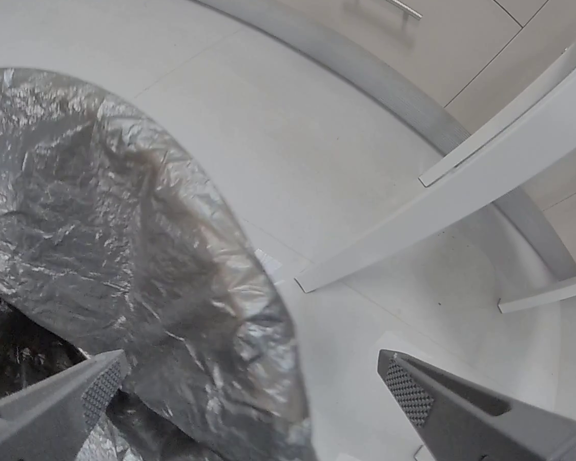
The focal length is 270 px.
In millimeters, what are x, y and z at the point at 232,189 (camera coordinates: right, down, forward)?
(-76, -57, 359)

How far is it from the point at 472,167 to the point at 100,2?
805 millimetres

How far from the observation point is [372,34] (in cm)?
43.2

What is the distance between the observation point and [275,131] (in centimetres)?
43.3

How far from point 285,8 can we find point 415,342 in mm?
673

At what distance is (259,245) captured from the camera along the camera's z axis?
0.348 m

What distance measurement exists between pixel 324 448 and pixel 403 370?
0.975ft

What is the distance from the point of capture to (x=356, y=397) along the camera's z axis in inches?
12.57

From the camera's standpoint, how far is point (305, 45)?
54.7 centimetres

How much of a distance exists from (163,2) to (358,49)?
0.493m

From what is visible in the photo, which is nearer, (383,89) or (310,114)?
(310,114)

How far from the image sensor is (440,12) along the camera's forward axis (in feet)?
1.143

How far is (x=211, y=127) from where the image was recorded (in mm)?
386

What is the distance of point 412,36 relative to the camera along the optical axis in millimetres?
405

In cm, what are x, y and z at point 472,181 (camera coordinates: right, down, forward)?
(10.9, -2.8, 14.0)

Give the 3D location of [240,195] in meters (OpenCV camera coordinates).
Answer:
(-0.065, -0.049, 0.360)

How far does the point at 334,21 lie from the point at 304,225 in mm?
409

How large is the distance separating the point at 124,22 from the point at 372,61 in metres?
0.545

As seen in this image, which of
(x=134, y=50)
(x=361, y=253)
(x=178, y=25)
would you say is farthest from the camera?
(x=178, y=25)

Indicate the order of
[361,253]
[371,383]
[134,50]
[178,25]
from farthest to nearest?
[178,25], [134,50], [371,383], [361,253]

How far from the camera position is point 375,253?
22.3 centimetres

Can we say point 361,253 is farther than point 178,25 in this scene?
No
